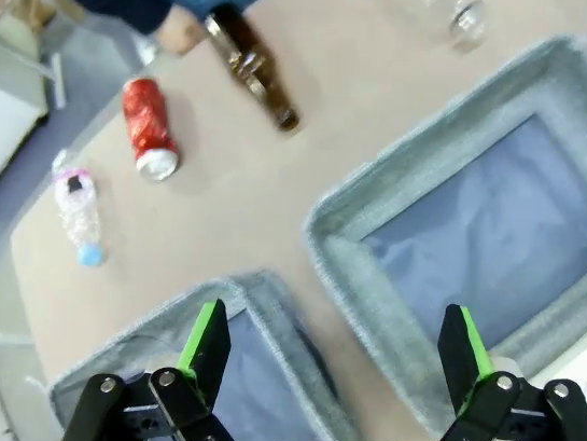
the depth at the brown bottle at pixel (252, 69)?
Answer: ~405 mm
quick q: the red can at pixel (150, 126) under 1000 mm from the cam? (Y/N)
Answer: Y
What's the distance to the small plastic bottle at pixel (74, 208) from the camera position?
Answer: ~462 mm
